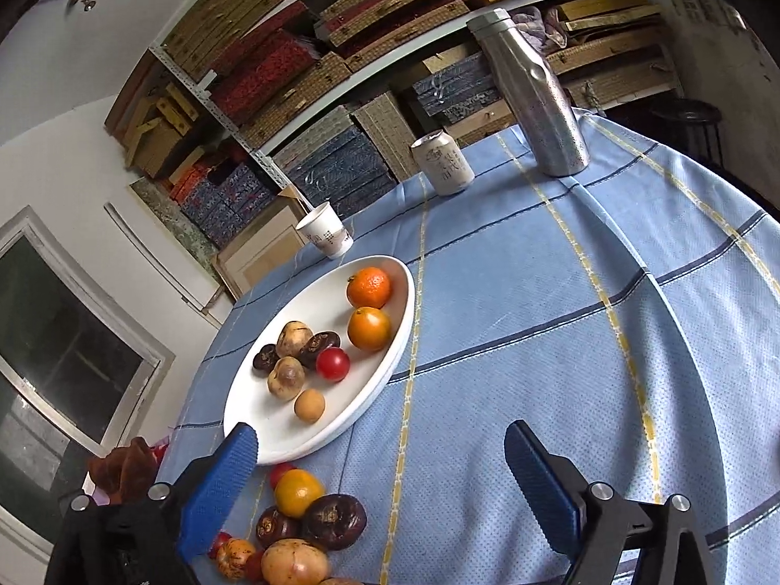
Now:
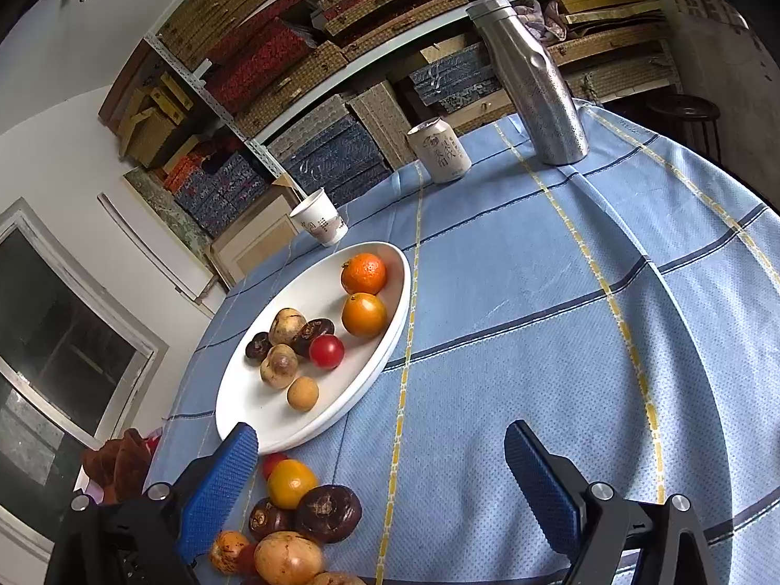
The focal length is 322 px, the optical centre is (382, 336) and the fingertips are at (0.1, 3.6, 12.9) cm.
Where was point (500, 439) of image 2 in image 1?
[502, 448]
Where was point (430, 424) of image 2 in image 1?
[433, 435]
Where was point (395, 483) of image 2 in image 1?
[400, 492]
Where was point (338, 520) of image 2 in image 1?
[344, 527]
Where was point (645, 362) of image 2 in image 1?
[643, 374]
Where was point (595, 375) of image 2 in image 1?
[594, 387]
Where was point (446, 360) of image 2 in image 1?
[450, 372]
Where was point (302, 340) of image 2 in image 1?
[309, 353]
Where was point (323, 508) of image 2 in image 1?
[329, 516]
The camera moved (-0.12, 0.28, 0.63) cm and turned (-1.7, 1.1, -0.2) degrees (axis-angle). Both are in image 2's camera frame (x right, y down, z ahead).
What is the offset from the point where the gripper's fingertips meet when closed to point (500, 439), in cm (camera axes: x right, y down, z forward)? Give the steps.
Same point in image 1: (502, 448)
Lens distortion: too large to triangulate
Estimated depth ≈ 16.5 cm
Right of the camera ≈ 6.6 cm
Down from the camera ≈ 5.8 cm
Offset = (right, down, depth) - fingertips = (6.6, 5.8, 16.5) - (0.1, 3.6, 12.9) = (6.5, 2.2, 3.6) cm
Between the fingers? no
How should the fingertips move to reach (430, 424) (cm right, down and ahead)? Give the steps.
Same point in image 1: (433, 435)
Lens distortion: small
Corrected for the turn = (433, 435) rotated by (1.7, -1.1, 0.2) degrees = (426, 425)
Shift in x = 426 - 430 = -4 px, too small to triangulate
Estimated depth ≈ 20.0 cm
Right of the camera ≈ 3.1 cm
Down from the camera ≈ 5.7 cm
Offset = (right, down, depth) - fingertips = (3.1, 5.7, 20.0) - (0.1, 3.6, 12.9) = (3.0, 2.1, 7.1) cm
Between the fingers? no
